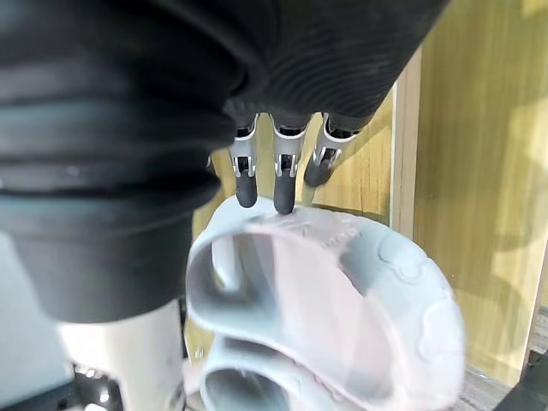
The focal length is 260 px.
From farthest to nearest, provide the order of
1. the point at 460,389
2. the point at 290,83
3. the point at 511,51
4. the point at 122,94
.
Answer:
the point at 511,51 > the point at 460,389 > the point at 290,83 > the point at 122,94

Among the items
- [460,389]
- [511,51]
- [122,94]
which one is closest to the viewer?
[122,94]

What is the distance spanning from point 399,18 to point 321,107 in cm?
2.8

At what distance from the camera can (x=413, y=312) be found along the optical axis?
0.099 m

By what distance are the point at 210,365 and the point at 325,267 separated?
13.0cm

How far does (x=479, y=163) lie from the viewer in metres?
0.201

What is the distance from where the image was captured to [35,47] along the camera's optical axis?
0.100 feet

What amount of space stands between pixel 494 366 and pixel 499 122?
201mm

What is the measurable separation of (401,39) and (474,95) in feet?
0.655

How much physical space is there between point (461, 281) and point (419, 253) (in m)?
0.165

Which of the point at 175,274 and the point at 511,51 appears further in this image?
the point at 511,51

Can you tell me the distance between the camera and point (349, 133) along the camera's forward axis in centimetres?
9.6

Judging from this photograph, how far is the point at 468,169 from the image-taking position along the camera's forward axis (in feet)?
0.675

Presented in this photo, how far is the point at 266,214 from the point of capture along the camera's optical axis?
15.5 cm

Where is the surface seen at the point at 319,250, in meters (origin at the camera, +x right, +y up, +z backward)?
(0.026, -0.017, -0.125)

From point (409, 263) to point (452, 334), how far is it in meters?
0.029

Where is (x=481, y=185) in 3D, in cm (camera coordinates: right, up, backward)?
(17.0, 2.3, -20.4)

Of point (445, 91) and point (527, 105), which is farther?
point (445, 91)

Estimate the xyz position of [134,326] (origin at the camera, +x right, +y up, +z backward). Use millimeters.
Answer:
(-25, -21, -49)

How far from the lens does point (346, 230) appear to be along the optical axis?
12.7cm

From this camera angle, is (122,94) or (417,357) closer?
(122,94)

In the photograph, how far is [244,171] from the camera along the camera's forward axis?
0.422 feet

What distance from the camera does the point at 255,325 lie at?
174mm
